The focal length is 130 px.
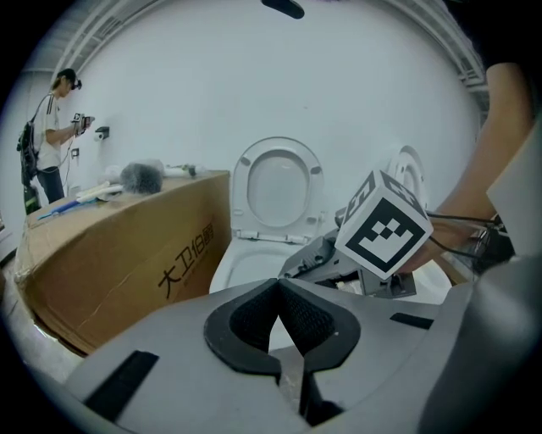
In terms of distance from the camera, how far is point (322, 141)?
2.098 feet

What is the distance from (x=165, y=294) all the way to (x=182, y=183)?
33.3 centimetres

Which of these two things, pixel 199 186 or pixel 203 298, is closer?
pixel 203 298

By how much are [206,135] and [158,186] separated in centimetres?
56.3

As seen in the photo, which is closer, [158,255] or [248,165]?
[158,255]

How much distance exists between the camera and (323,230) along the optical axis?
85.4cm

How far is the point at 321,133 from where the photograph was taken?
621 millimetres

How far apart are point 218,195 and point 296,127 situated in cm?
55.1

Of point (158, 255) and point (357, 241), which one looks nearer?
point (357, 241)

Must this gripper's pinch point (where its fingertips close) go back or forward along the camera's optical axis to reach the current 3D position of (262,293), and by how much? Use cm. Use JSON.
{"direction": "back", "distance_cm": 2.5}

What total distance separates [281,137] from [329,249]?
0.437 m

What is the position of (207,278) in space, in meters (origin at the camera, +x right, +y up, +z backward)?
(-0.297, -0.278, -0.499)

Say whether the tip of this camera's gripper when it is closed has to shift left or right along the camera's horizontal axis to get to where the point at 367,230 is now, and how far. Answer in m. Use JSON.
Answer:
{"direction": "right", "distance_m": 0.067}

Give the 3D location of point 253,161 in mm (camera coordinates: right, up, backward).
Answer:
(-76, 205, -456)

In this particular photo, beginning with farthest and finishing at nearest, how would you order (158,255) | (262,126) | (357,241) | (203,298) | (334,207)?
1. (334,207)
2. (262,126)
3. (158,255)
4. (357,241)
5. (203,298)

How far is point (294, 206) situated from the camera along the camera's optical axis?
20.31 inches

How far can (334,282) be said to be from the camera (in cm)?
14.5

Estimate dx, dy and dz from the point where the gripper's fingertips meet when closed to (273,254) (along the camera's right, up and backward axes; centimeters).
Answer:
(-0.7, -12.4, -45.9)

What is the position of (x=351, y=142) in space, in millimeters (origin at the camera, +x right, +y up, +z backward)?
(456, 433, -629)

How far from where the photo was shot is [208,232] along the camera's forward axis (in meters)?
0.519

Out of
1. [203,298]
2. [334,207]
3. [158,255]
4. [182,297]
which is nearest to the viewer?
[203,298]

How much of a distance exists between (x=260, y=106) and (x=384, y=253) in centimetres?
81.6

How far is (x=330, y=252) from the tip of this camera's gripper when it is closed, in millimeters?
98

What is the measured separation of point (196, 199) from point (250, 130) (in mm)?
487

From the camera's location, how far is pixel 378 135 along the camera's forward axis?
1.939ft

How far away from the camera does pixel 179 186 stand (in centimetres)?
31.3

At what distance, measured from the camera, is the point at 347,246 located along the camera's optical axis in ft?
0.333
